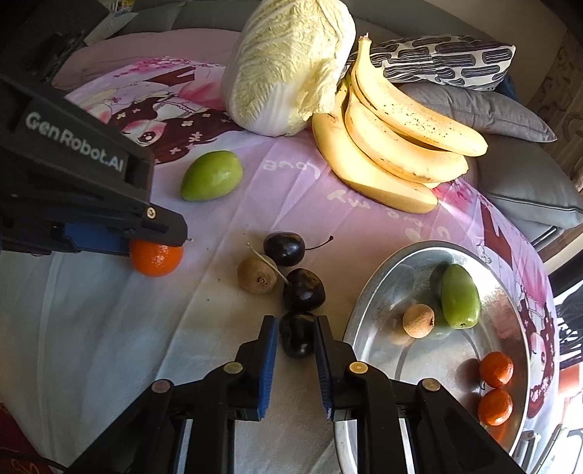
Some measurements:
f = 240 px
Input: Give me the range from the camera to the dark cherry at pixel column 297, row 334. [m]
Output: 0.12
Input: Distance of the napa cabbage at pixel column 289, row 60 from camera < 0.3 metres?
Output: yes
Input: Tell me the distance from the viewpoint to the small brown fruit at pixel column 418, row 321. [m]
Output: 0.14
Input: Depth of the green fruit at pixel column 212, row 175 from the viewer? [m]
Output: 0.17
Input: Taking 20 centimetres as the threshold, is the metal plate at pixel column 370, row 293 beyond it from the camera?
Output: no
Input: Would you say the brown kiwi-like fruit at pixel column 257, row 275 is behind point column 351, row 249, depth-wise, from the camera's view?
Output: no
